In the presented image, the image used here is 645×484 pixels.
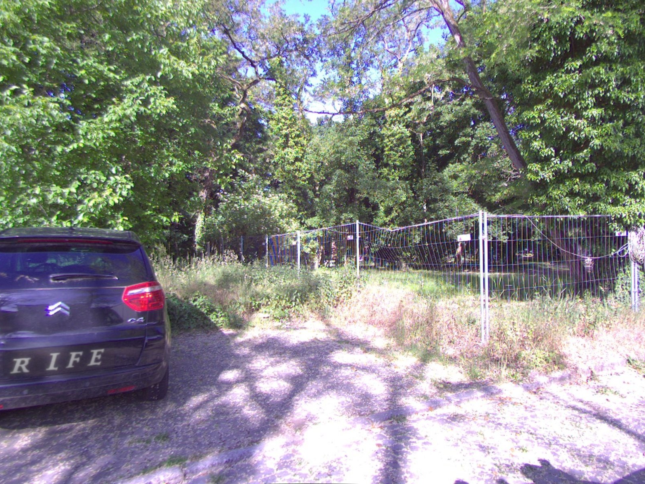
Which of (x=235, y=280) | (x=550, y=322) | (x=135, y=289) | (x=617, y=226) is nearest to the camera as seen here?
(x=135, y=289)

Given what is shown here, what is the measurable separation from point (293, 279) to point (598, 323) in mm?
5459

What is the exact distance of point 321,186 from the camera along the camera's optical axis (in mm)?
24271

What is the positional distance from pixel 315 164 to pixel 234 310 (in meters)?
20.3

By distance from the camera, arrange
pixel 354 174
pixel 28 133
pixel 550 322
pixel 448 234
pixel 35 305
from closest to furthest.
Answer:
1. pixel 35 305
2. pixel 550 322
3. pixel 28 133
4. pixel 354 174
5. pixel 448 234

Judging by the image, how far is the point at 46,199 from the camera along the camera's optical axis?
8808 millimetres

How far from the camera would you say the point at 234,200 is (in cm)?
2273

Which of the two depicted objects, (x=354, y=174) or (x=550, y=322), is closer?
(x=550, y=322)

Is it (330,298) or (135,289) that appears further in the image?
(330,298)

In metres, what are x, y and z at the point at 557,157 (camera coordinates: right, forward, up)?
(4.26, 7.35, 1.48)

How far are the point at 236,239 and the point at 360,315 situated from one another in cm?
1491

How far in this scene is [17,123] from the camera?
27.0ft

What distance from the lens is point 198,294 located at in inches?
291

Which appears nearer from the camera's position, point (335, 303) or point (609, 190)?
point (609, 190)

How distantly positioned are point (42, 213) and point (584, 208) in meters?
12.5

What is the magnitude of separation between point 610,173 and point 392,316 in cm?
442

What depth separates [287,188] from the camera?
25325mm

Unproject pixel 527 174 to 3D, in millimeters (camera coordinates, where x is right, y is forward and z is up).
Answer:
(3902, 7684, 1225)

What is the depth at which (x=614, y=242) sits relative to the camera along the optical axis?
7721 mm

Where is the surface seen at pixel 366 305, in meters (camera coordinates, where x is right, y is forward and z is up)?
(0.89, 8.19, -1.27)

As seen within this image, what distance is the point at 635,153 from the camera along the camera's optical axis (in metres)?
6.71

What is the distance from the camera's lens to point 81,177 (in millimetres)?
9481

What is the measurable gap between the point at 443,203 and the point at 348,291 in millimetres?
17294
